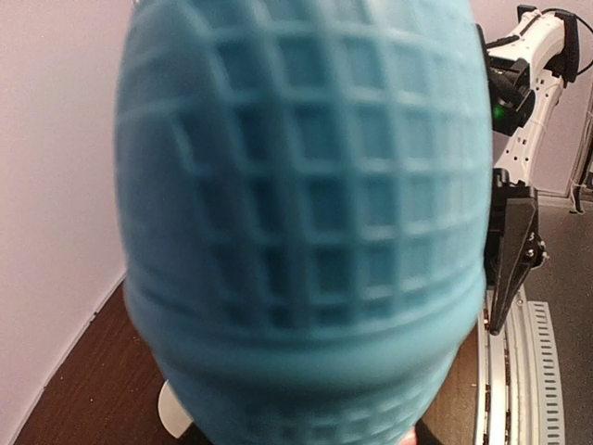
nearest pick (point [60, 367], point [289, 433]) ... point [289, 433]
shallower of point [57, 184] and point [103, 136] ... point [57, 184]
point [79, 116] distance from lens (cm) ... 50.6
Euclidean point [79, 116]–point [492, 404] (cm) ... 87.2
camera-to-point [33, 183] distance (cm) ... 42.9
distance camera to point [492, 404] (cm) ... 30.8
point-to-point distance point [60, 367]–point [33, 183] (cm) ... 36.1
